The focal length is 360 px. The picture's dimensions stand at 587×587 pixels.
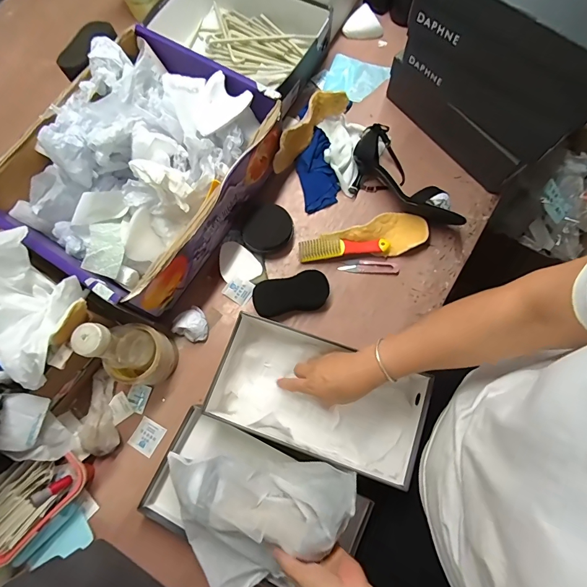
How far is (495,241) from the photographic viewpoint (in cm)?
96.1

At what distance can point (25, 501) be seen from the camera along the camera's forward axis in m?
0.504

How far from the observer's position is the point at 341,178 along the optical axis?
0.674 m

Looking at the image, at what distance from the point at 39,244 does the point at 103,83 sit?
286mm

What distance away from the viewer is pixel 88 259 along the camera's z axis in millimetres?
528

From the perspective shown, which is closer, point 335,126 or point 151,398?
point 151,398

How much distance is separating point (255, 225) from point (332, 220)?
5.71 inches

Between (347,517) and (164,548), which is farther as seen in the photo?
(164,548)

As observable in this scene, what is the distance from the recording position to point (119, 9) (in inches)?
30.70

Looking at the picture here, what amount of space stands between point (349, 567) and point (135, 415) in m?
0.380

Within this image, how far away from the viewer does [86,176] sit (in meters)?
0.563

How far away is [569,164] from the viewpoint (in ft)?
3.356

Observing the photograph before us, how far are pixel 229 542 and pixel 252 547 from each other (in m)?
0.031

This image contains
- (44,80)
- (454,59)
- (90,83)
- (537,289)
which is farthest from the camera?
(44,80)

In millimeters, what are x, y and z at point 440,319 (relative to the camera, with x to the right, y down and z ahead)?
(167, 30, 412)

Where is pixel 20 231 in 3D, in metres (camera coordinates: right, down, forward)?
(-0.363, -0.083, 0.482)

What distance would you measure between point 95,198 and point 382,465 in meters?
0.589

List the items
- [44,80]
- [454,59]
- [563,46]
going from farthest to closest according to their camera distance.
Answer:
[44,80] > [454,59] > [563,46]

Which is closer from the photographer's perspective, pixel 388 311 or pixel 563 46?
pixel 563 46

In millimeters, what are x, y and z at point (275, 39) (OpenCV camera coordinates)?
(-37, -528, 752)

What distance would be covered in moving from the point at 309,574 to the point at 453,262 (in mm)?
514

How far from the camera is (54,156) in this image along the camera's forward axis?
52.6cm

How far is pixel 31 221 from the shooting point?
60.4 cm
